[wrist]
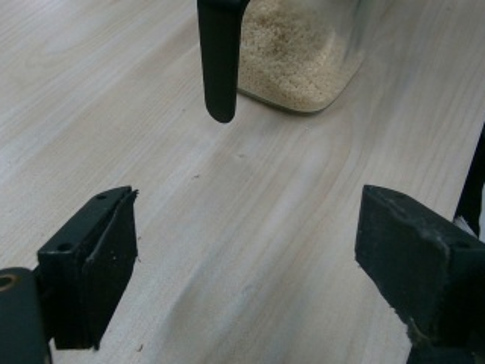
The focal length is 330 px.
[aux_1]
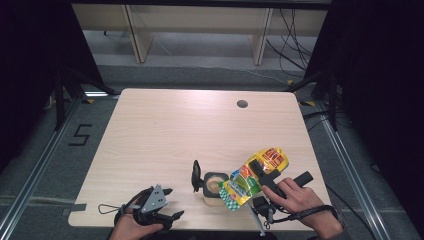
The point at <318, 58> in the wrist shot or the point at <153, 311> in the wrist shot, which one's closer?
the point at <153, 311> in the wrist shot

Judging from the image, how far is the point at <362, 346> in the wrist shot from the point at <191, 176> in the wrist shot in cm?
approximately 10.0 cm

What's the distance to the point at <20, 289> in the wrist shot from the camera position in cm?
approximately 6.0 cm

